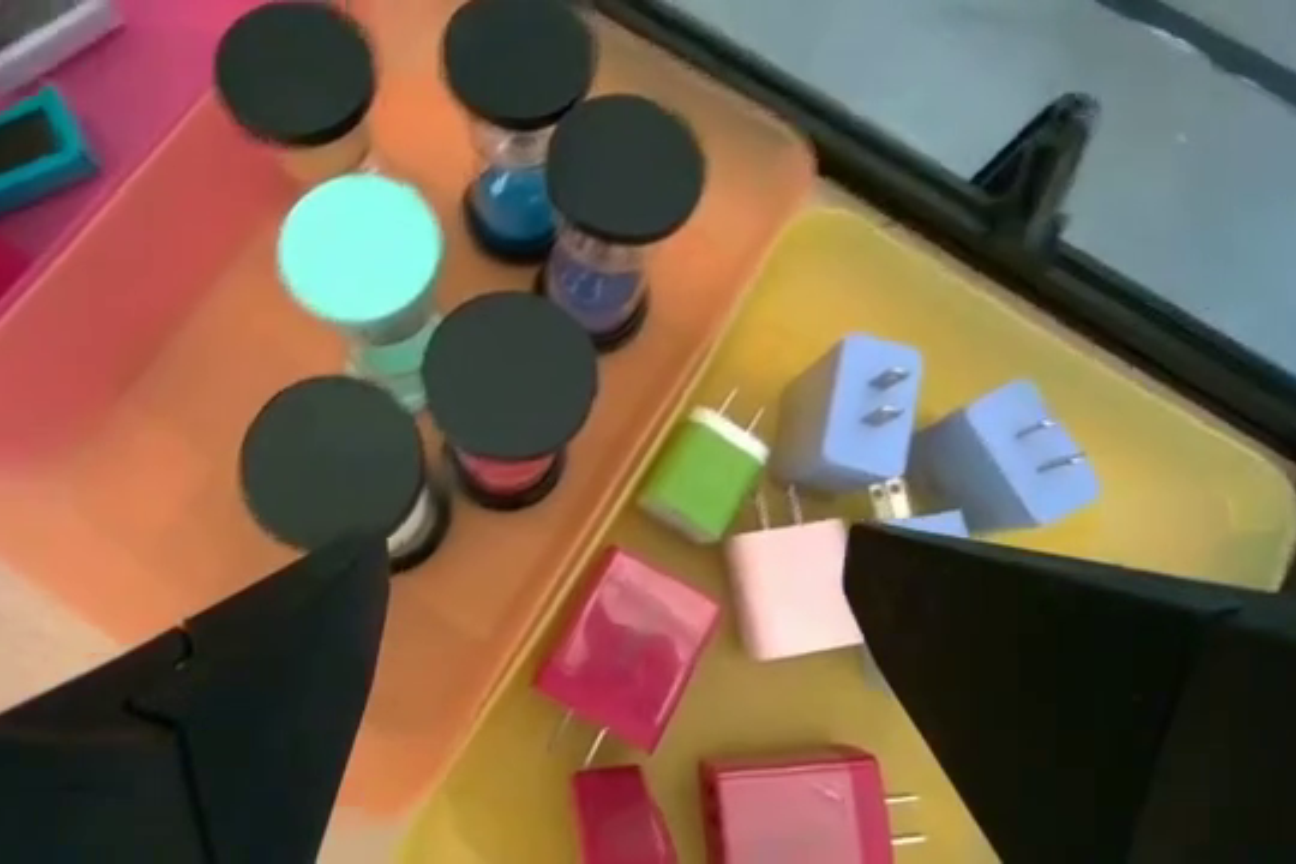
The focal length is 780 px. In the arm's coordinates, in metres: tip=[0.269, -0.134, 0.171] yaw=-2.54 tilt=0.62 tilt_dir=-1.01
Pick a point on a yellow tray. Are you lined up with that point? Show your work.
Yellow tray: pixel (1230, 519)
Where the gripper would land if it went straight down: (570, 605)
Error right in the picture ≈ 0.226 m
Error up in the picture ≈ 0.029 m
Picture right, in the arm's axes = (cos(yaw), sin(yaw)) = (cos(-2.54), sin(-2.54)) = (-0.824, -0.566)
Picture up, in the arm's axes = (-sin(yaw), cos(yaw)) = (0.566, -0.824)
Move = error right × picture right + error up × picture up = 0.226 × (-0.824, -0.566) + 0.029 × (0.566, -0.824) = (-0.170, -0.152) m
Goal = tip + move = (0.269, -0.134) + (-0.170, -0.152) = (0.099, -0.286) m
Distance to move = √((-0.170)² + (-0.152)²) = 0.228 m
Lined up (within 0.02 m)? 0.228 ≥ 0.02, so no
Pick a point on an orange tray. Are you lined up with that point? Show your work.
Orange tray: pixel (75, 411)
Where the gripper would land if it went straight down: (570, 605)
Error right in the picture ≈ -0.179 m
Error up in the picture ≈ 0.067 m
Picture right, in the arm's axes = (cos(yaw), sin(yaw)) = (cos(-2.54), sin(-2.54)) = (-0.824, -0.566)
Picture up, in the arm's axes = (-sin(yaw), cos(yaw)) = (0.566, -0.824)
Move = error right × picture right + error up × picture up = -0.179 × (-0.824, -0.566) + 0.067 × (0.566, -0.824) = (0.185, 0.046) m
Goal = tip + move = (0.269, -0.134) + (0.185, 0.046) = (0.454, -0.088) m
Distance to move = √(0.185² + 0.046²) = 0.191 m
Lined up (within 0.02 m)? 0.191 ≥ 0.02, so no
